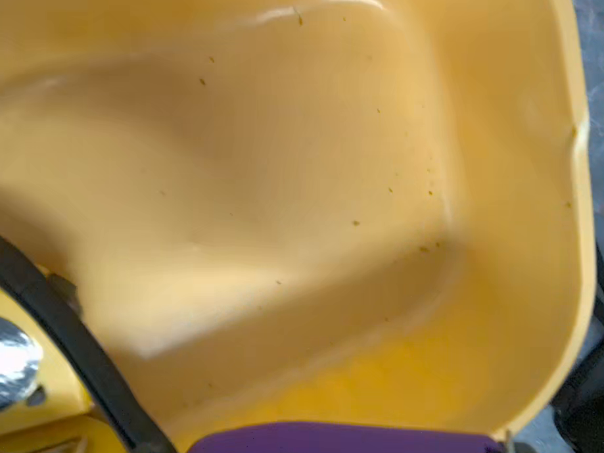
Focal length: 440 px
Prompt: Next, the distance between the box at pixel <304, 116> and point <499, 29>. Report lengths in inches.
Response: Around 3 in.

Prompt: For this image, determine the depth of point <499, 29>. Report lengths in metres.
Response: Roughly 0.14 m from the viewpoint.

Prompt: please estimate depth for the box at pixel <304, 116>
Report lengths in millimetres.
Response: Roughly 174 mm from the viewpoint.

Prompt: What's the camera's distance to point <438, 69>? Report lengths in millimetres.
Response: Its depth is about 180 mm.

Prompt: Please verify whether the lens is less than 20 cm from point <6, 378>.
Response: yes

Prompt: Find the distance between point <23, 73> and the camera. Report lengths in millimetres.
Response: Maybe 150 mm.

